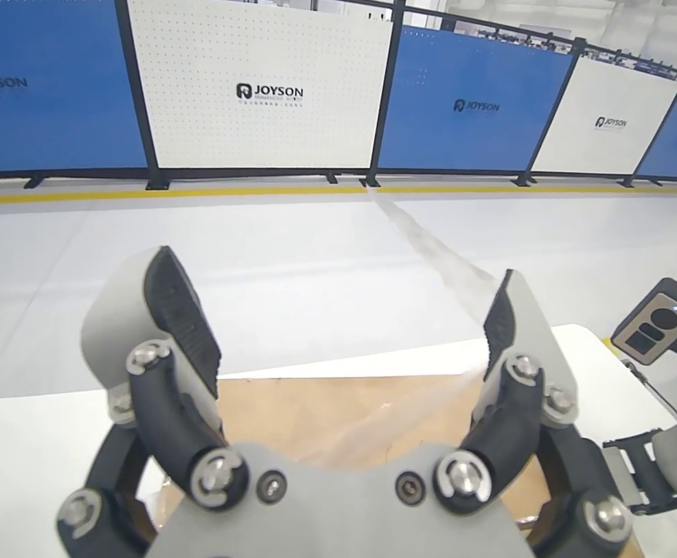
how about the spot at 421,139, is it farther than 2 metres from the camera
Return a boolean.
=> True
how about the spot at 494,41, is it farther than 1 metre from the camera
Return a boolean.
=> True
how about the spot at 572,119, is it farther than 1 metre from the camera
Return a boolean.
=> True
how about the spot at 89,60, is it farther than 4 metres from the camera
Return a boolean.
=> False
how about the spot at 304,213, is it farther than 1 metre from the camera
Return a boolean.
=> True
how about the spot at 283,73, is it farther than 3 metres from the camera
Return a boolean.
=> False
